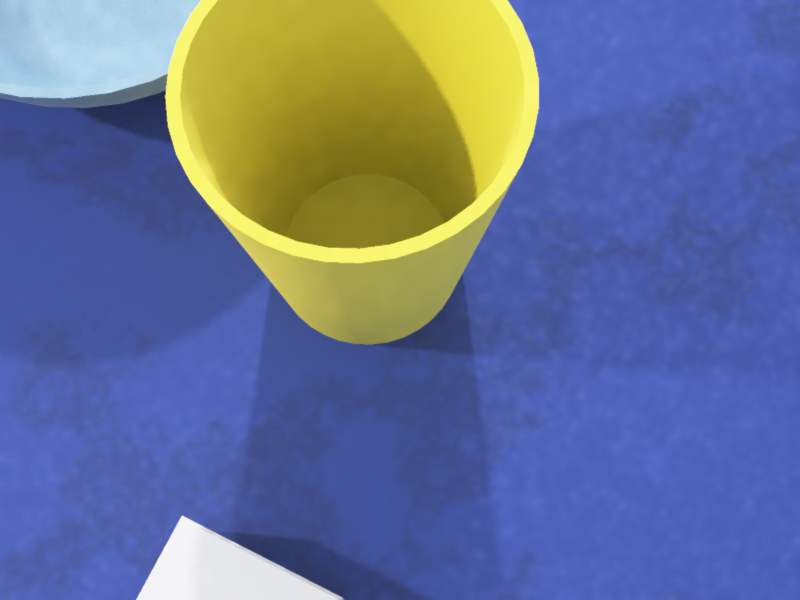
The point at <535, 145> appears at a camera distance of 347 millimetres.
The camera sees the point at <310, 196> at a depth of 338 millimetres.
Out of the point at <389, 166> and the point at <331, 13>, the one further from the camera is the point at <389, 166>.
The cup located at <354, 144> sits 324 millimetres from the camera.
